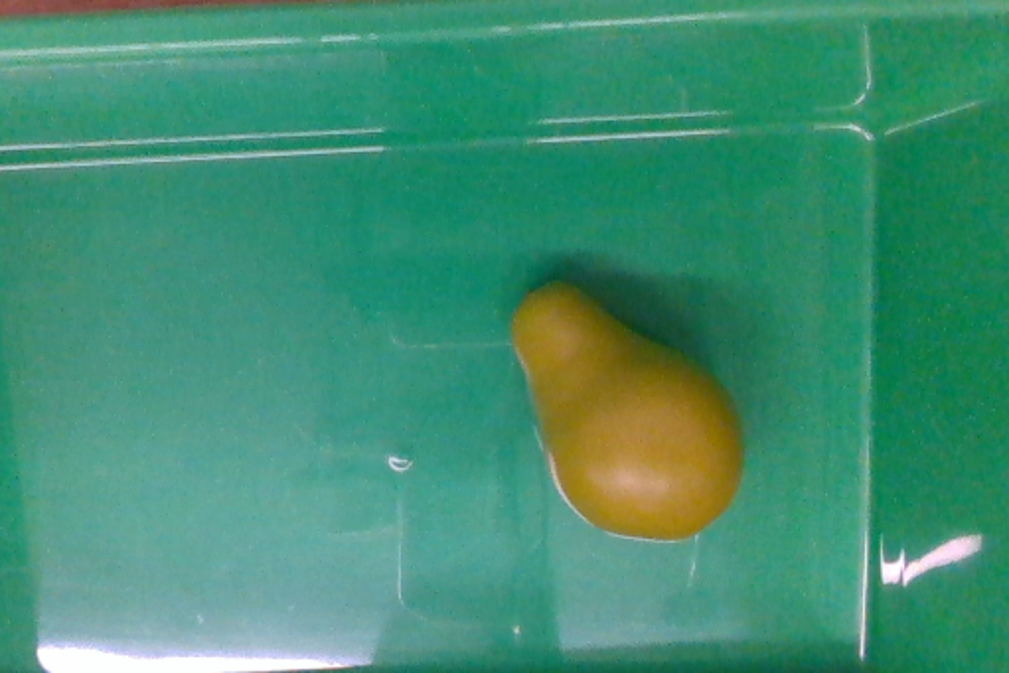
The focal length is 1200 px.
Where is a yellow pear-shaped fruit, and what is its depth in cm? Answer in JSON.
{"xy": [642, 433], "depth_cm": 38.5}
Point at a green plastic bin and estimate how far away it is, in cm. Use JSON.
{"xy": [155, 508], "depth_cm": 46.2}
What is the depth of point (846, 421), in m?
0.445
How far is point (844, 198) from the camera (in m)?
0.432
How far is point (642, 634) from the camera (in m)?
0.462
